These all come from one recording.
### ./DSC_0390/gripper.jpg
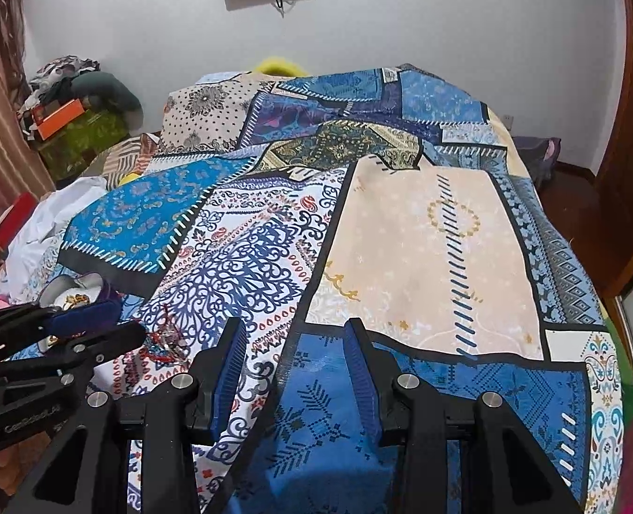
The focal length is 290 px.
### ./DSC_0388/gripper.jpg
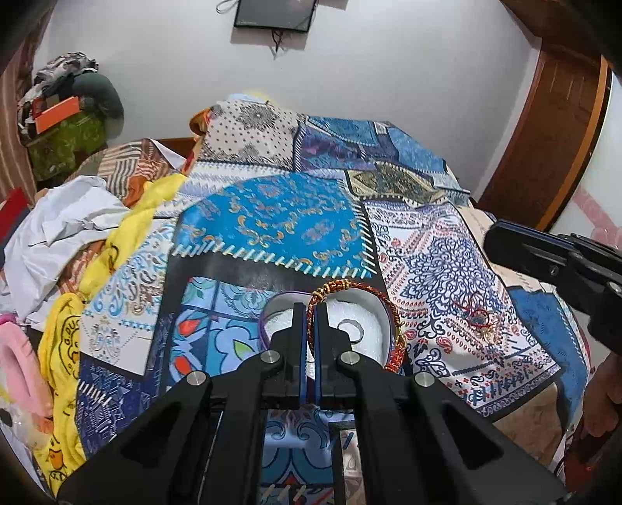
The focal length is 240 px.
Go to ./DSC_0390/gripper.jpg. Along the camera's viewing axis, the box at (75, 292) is 215 mm out.
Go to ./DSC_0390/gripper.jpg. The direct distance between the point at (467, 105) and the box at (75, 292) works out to 760 mm.
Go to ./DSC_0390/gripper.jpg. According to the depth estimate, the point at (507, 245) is 211 mm from the camera.
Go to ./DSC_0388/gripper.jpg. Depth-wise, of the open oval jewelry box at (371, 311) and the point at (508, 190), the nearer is the open oval jewelry box at (371, 311).
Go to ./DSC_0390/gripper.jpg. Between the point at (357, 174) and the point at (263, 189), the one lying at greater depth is the point at (263, 189).
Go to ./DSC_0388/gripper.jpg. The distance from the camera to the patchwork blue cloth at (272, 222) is 269 mm.
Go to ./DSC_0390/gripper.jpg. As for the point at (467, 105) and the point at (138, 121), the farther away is the point at (138, 121).
